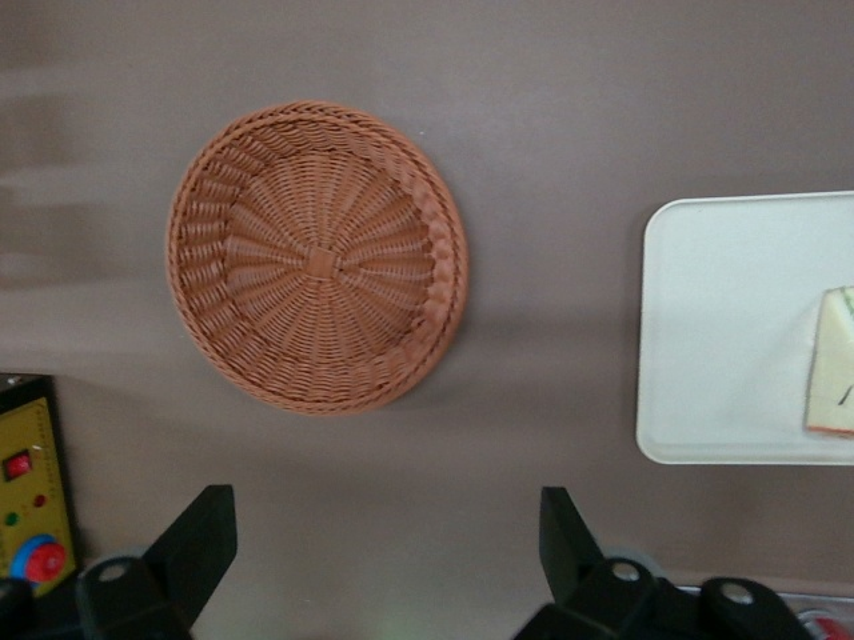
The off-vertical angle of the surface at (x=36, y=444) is 0 deg.
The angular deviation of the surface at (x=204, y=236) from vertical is 32 deg.
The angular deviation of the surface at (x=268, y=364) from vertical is 34 deg.
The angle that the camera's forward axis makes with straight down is 14 deg.
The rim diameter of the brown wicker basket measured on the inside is 0.274 m.
